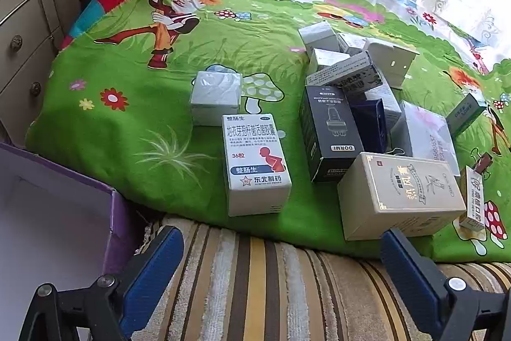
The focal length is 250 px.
the small pale box seen at 216,96–the purple box seen at 117,222 distance:
132 millimetres
true distance the dark DORMI box seen at 329,131 to the large cream box seen at 401,193:
75 millimetres
the small pale box seen at 216,96 aperture needed:
44 millimetres
